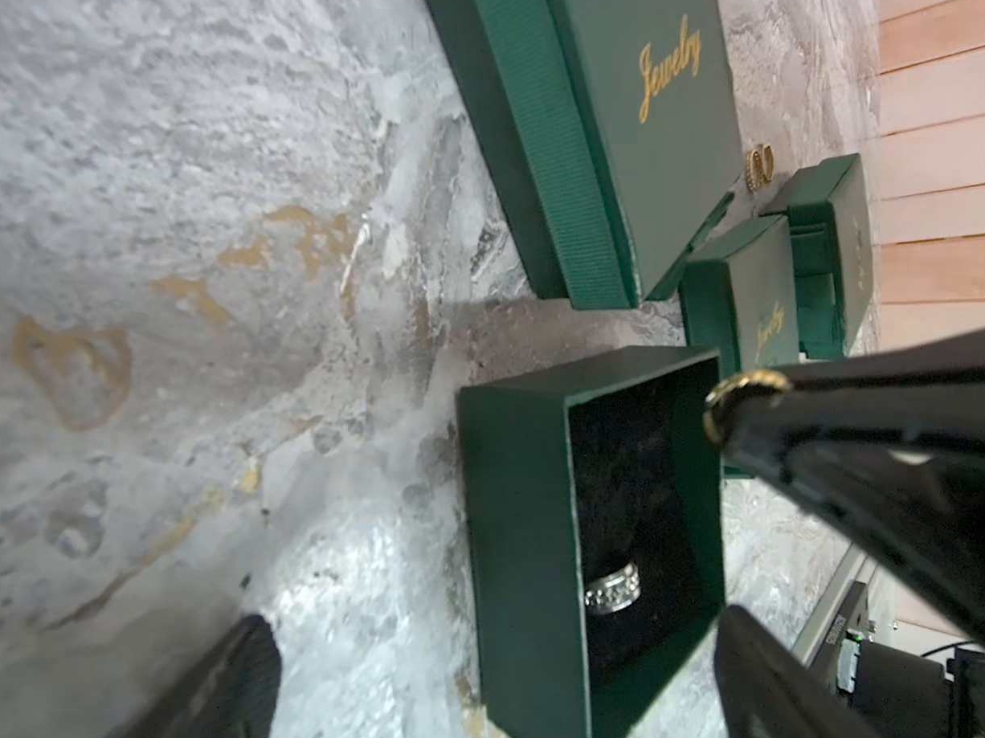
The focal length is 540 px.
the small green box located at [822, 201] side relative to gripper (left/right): right
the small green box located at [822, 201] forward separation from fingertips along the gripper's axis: 20.3 cm
